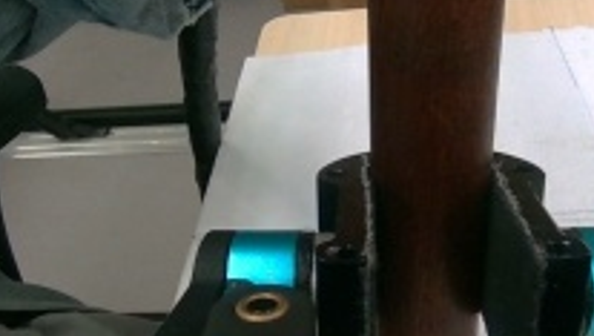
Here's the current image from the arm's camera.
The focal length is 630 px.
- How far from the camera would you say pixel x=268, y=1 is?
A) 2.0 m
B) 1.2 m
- A
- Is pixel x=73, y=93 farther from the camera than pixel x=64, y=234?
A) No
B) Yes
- B
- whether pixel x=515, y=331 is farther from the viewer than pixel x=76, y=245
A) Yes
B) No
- B
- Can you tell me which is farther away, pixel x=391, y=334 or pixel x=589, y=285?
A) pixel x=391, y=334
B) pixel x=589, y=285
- A
